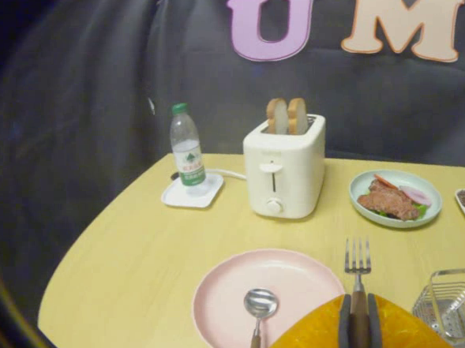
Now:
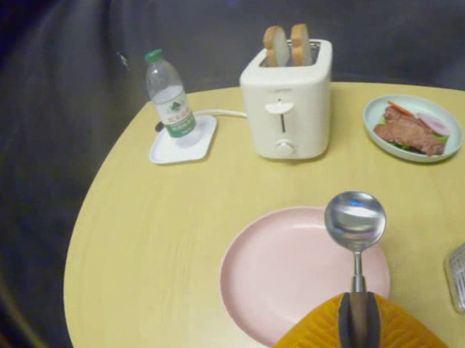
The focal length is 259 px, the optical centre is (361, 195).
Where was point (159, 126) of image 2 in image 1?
[175, 175]
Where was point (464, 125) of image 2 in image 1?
[446, 195]
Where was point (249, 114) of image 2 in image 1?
[248, 174]
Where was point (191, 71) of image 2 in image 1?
[210, 133]
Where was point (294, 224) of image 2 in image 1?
[272, 263]
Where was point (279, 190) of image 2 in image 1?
[265, 242]
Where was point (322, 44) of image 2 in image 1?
[317, 118]
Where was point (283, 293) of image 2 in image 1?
[248, 325]
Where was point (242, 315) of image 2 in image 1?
[206, 335]
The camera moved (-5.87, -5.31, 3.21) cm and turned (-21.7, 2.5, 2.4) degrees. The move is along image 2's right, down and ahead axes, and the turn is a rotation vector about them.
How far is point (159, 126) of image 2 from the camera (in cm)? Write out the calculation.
Same point in image 1: (175, 175)
Lens distortion: too large to triangulate
Depth ≈ 45.2 cm
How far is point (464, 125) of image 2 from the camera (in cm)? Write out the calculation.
Same point in image 1: (446, 195)
Lens distortion: too large to triangulate
Depth ≈ 58.1 cm
